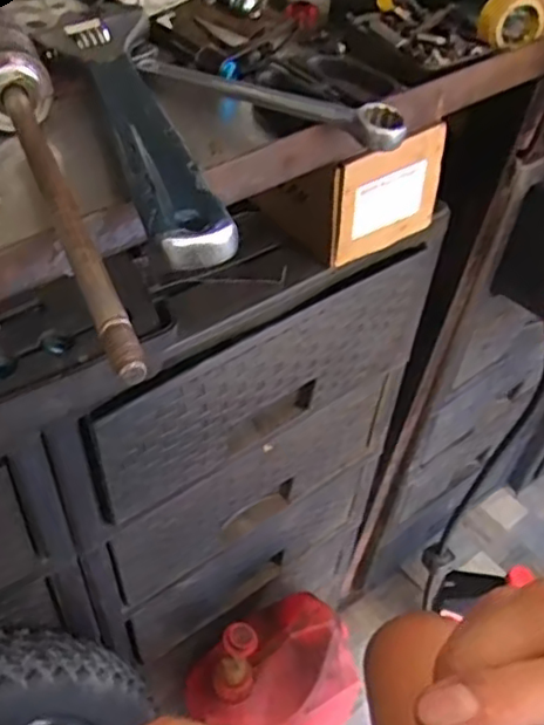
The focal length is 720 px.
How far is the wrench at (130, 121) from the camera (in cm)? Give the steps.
Opposite edges: (82, 14), (224, 263)
Physical size across the line of sight ≈ 14.8 cm
Size in the image = √((224 - 82)² + (263 - 14)²) = 287 px
Distance = focal length · physical size / size in the image = 720 · 14.8 / 287 = 37.1 cm
